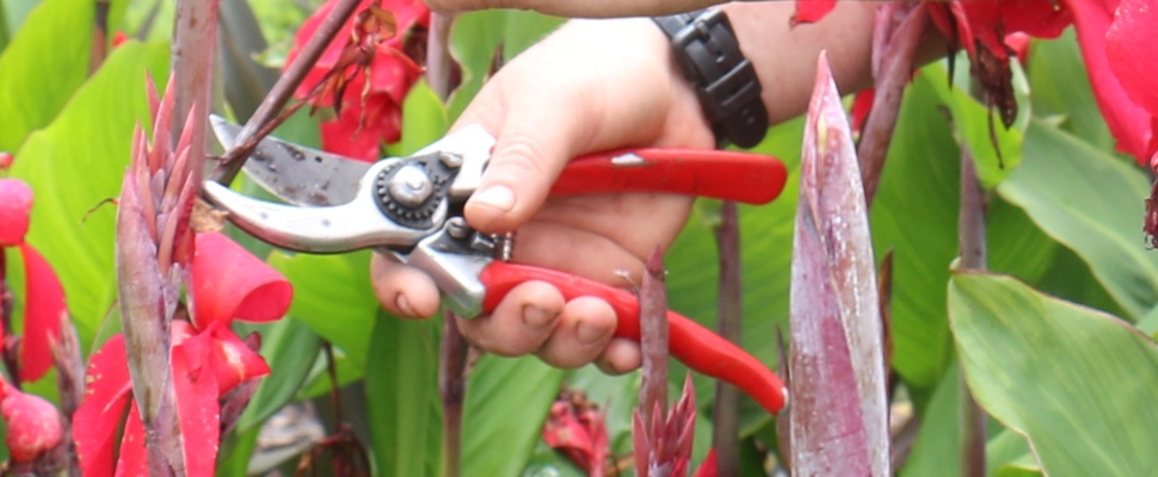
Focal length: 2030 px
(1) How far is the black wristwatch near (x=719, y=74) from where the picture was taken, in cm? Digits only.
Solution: 81.3
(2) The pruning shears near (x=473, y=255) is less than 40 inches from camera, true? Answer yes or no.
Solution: yes
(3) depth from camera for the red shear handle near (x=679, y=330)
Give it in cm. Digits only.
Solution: 70.8
